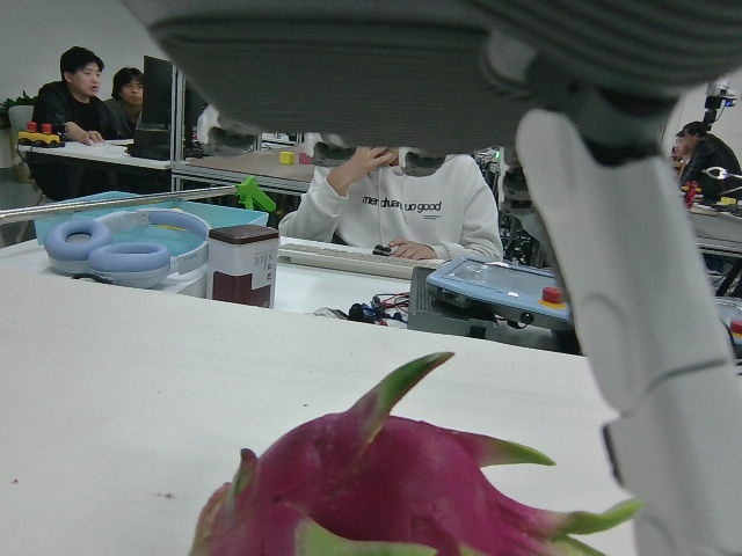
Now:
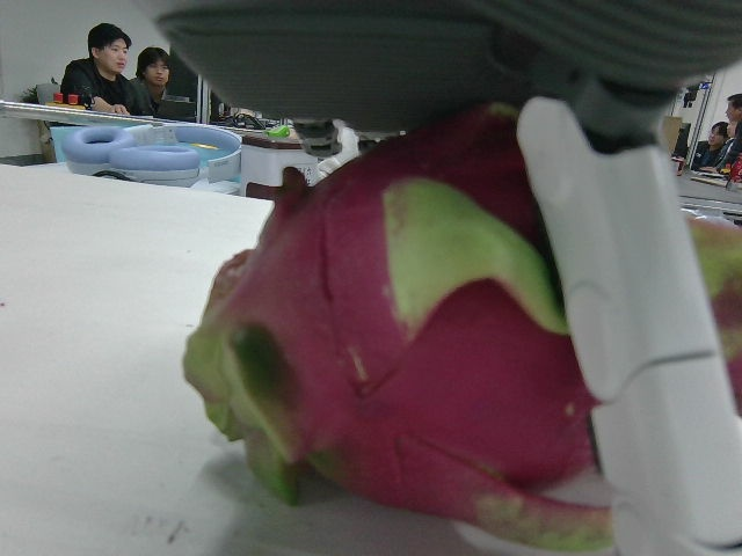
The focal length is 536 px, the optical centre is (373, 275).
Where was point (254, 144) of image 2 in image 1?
[220, 238]
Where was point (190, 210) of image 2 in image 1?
[162, 327]
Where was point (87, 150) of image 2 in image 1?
[67, 249]
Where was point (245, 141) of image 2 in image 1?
[212, 235]
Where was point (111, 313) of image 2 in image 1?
[99, 483]
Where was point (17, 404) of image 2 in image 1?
out of view
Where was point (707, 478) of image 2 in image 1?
out of view
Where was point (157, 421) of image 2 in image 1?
out of view
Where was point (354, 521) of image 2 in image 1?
out of view
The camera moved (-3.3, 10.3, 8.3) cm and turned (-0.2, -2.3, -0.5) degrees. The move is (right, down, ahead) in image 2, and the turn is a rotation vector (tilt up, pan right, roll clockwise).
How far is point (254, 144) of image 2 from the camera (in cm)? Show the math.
Same point in image 1: (220, 238)
Lens distortion: small
Without the rotation = (220, 238) rotated by (0.2, 2.3, 0.5) degrees = (243, 235)
Shift in y = 235 - 144 = 91 px
Pixels from centre = 235 - 275 = -40 px
Depth = (focal length × move down - pixels from centre × move ahead) / shift = (536 × 10.3 - (-40) × 8.3) / 91 = (5520.8 - (-332)) / 91 = 5852.8 / 91 = 64.3 cm
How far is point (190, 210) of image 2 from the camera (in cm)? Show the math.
Same point in image 1: (162, 327)
Lens distortion: small
Without the rotation = (162, 327) rotated by (0.2, 2.3, 0.5) degrees = (186, 323)
Shift in y = 323 - 210 = 113 px
Pixels from centre = 323 - 275 = 48 px
Depth = (focal length × move down - pixels from centre × move ahead) / shift = (536 × 10.3 - 48 × 8.3) / 113 = (5520.8 - 398.4) / 113 = 5122.4 / 113 = 45.3 cm
